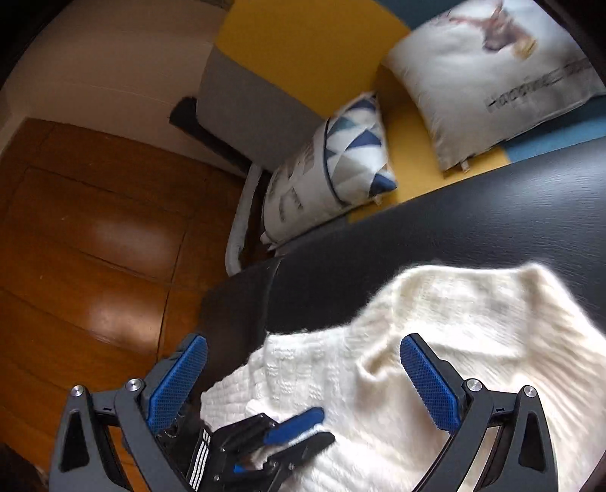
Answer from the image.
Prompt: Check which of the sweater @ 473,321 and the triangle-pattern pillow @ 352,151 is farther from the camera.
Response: The triangle-pattern pillow sits farther back.

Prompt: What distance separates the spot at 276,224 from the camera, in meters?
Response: 0.707 meters from the camera.

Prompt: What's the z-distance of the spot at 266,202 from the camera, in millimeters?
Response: That's 773 millimeters.

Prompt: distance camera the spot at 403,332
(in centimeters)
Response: Roughly 13.6 centimeters from the viewpoint.

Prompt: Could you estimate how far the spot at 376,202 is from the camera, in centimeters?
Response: Estimated at 44.2 centimeters.

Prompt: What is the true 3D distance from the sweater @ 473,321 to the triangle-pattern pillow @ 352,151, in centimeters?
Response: The distance is about 43.8 centimeters.

